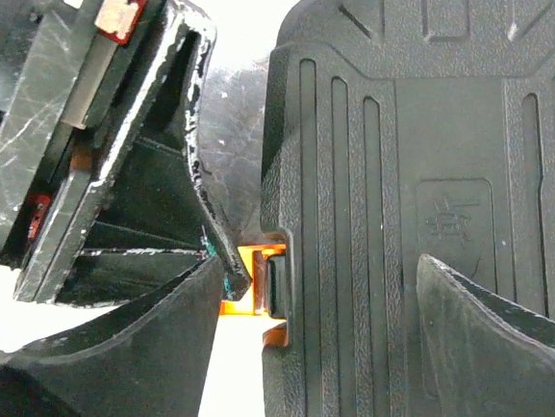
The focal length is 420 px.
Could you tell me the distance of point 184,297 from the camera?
111 mm

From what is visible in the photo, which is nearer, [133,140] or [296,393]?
[133,140]

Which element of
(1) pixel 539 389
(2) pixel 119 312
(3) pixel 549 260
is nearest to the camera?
(1) pixel 539 389

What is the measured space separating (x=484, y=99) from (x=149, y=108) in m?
0.12

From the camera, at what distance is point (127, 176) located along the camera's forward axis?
0.14 meters

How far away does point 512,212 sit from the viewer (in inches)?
5.66

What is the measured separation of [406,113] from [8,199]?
12.9cm

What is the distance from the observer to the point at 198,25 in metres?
0.11

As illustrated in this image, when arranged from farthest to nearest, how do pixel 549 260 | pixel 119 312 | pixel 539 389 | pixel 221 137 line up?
pixel 221 137 → pixel 549 260 → pixel 119 312 → pixel 539 389

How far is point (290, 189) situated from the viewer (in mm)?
154

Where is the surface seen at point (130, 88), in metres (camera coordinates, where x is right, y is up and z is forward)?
(-0.037, 0.031, 0.112)

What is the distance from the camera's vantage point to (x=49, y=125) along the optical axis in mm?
112

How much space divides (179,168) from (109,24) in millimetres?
46

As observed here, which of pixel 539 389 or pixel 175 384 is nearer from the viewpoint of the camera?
pixel 539 389

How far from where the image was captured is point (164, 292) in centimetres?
11.1

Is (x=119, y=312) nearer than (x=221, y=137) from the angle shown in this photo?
Yes

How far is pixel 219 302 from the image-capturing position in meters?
0.15

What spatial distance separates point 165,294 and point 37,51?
64 mm

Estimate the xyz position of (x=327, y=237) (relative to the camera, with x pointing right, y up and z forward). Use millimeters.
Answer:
(19, -11, 151)

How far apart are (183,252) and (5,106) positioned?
0.230 feet

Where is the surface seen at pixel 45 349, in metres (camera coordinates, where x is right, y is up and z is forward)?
(-0.039, -0.024, 0.075)

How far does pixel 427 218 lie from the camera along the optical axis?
14.7 cm
